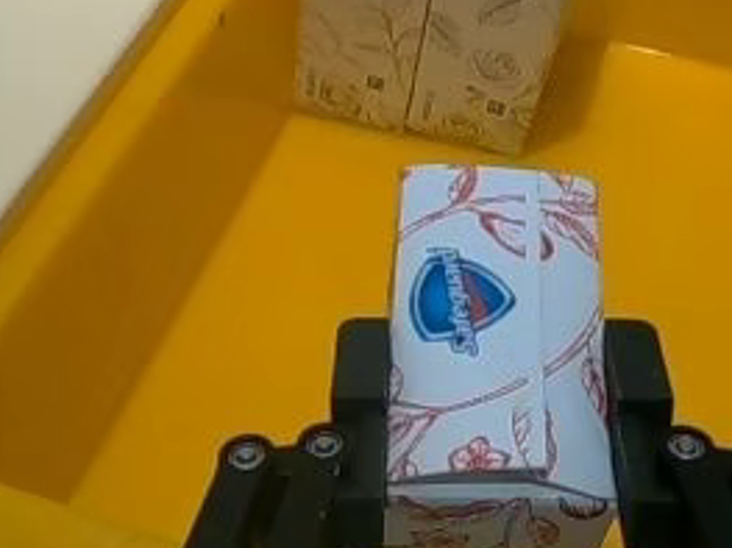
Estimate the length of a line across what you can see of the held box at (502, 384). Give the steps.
Actual size ~ 3.2 cm
Opposite edges: (390, 376), (606, 393)
Apparent size = sqrt((606 - 390)**2 + (393 - 376)**2) = 217 px
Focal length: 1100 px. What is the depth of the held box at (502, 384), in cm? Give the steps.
Depth = focal length * actual size / apparent size = 1100 * 3.2 / 217 = 16.2 cm
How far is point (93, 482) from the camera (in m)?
0.26
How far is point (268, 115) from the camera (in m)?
0.32
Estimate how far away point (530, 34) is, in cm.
28.9
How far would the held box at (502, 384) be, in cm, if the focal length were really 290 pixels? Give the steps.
Depth = focal length * actual size / apparent size = 290 * 3.2 / 217 = 4.3 cm
